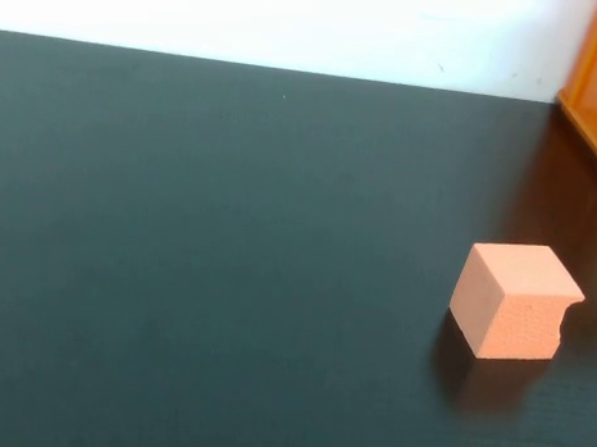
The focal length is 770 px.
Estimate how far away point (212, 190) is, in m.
0.422
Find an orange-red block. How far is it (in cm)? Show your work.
Position in the image: (514, 295)
Edges: (451, 300), (575, 303)
Size in the image = √((575 − 451)² + (303 − 300)²) = 124 px
Real size ≈ 5.3 cm
Distance from the camera = focal length × real size ÷ size in the image = 770 × 5.3 ÷ 124 = 32.9 cm
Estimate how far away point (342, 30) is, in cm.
54.9
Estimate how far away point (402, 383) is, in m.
0.321
